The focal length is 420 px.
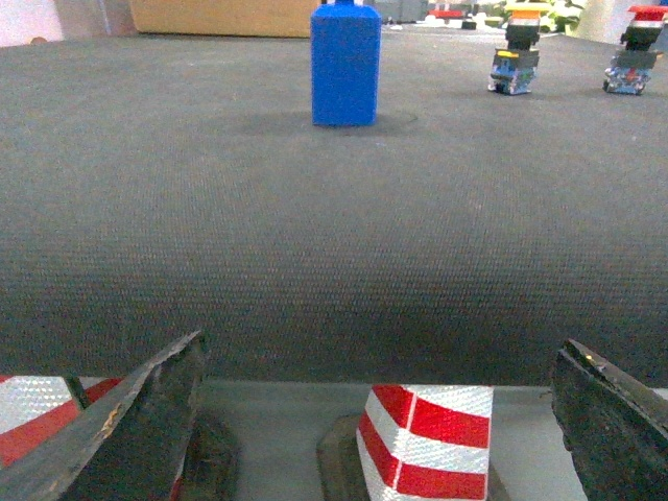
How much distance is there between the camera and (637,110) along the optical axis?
14.67 inches

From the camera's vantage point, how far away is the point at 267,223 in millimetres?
184

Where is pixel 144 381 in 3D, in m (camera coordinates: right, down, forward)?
(-0.037, 0.022, 0.078)

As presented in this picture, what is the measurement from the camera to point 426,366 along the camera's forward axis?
0.169 m

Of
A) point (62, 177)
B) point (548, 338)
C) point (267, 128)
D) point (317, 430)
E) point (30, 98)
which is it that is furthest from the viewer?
point (317, 430)

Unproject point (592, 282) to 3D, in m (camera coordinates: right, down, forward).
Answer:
(0.095, 0.008, 0.161)

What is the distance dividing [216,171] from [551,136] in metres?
0.230

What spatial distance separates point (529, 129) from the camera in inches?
12.18

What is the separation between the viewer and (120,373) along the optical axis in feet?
0.575

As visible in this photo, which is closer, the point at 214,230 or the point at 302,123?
the point at 214,230

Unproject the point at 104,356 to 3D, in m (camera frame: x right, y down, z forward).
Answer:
(-0.097, 0.039, 0.172)

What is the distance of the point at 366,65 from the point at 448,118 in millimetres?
96

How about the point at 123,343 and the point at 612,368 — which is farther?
the point at 123,343

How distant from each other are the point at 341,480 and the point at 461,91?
0.775 meters

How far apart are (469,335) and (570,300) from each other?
40 millimetres

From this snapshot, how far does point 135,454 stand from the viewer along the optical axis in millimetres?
73

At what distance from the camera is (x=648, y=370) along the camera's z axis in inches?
6.67

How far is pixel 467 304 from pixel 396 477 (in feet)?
2.003

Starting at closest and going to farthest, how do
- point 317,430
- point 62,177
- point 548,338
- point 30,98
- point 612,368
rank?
point 612,368 < point 548,338 < point 62,177 < point 30,98 < point 317,430

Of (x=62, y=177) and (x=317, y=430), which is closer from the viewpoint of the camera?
(x=62, y=177)

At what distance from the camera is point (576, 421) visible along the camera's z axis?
90mm

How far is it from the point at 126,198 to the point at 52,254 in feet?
0.135

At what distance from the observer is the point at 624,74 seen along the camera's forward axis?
1.365ft
